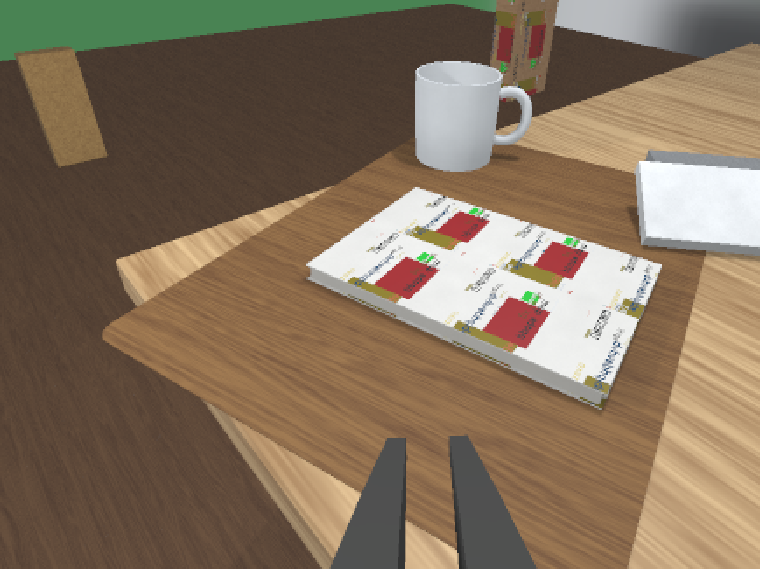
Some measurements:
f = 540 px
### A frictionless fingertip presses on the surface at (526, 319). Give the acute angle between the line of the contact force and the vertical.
around 0 deg

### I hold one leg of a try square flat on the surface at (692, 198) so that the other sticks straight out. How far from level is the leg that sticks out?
around 63 deg

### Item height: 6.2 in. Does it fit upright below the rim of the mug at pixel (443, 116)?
no

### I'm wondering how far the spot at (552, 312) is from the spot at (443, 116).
around 9.0 in

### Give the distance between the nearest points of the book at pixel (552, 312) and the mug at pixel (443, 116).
around 2.5 in

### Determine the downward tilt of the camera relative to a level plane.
around 38 deg

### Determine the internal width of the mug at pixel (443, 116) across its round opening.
around 3.0 in

